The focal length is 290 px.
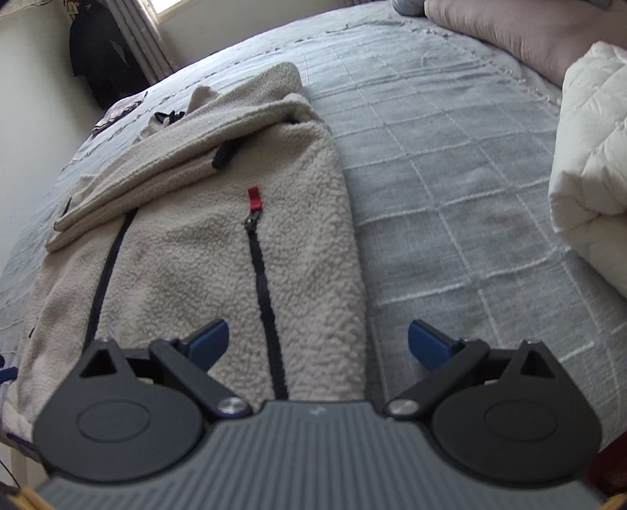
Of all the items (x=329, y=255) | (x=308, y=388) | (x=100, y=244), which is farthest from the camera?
(x=100, y=244)

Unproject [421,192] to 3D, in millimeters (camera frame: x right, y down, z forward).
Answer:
(85, -48, 222)

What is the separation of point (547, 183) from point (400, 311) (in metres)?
0.176

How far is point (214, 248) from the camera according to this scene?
233mm

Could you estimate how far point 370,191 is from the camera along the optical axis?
23.7 cm

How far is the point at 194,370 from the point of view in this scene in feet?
0.228

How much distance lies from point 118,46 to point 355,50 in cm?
225.5

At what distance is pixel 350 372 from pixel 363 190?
15.7cm

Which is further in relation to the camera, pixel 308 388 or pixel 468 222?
pixel 468 222

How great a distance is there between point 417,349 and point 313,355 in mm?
53

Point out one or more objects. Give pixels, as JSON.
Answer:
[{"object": "white quilted duvet", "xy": [588, 145]}]

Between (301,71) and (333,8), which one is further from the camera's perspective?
(333,8)

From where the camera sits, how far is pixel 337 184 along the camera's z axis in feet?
0.688

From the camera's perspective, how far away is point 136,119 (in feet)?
2.667

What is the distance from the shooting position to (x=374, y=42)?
528 millimetres

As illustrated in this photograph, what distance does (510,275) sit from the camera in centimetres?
15.7

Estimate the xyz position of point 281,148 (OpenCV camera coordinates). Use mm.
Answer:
(-36, -106, 283)

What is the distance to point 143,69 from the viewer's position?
174.1 centimetres
